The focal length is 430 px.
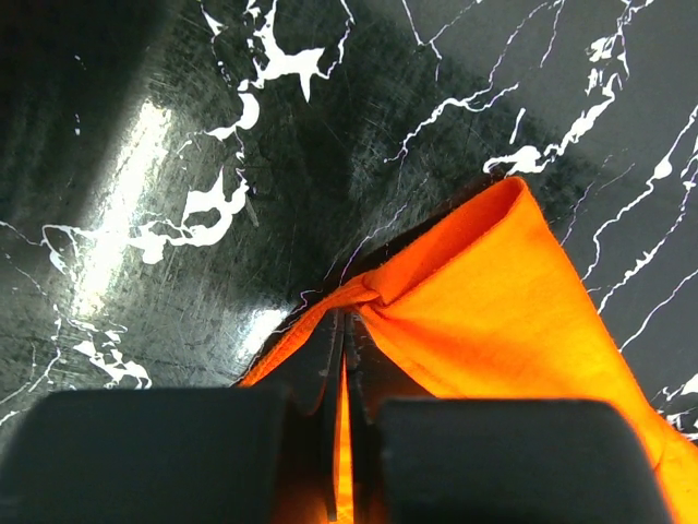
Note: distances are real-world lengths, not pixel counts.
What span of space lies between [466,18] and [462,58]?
0.42 inches

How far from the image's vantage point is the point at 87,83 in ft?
0.376

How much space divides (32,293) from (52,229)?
2.4 cm

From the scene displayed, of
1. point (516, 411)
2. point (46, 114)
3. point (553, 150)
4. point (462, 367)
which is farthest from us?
point (462, 367)

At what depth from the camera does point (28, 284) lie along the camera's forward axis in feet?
0.440

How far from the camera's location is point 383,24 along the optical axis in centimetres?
12.1

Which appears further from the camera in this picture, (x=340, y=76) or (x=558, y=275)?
(x=558, y=275)

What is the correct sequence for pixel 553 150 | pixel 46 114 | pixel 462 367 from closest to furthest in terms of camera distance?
pixel 46 114 < pixel 553 150 < pixel 462 367

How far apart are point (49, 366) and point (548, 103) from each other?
192 mm

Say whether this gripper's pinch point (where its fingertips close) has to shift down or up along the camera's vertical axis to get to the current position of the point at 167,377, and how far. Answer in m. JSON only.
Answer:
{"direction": "down", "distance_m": 0.022}

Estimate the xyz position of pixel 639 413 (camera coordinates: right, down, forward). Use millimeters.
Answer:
(131, 67, 191)

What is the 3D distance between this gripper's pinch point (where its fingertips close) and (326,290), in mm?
13

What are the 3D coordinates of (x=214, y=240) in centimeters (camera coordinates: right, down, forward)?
(-4.4, -0.8, 13.8)

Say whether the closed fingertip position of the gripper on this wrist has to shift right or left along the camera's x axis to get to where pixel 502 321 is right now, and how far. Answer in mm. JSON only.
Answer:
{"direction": "right", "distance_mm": 58}

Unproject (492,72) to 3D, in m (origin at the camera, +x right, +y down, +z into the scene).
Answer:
(0.044, -0.060, 0.131)

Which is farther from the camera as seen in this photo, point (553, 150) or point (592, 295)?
point (592, 295)

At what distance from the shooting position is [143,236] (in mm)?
134

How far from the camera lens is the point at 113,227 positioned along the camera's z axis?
13.1 centimetres

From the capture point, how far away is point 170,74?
0.117 metres

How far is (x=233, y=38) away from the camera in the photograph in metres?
0.116

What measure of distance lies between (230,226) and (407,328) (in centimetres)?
7.1

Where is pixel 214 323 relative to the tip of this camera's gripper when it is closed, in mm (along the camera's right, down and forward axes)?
(-47, 1, 2)

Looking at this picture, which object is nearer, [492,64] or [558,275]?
[492,64]

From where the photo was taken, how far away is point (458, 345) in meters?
0.161

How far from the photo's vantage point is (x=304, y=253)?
0.146m

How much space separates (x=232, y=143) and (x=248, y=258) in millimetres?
38

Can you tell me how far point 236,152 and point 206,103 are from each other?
1.6 cm
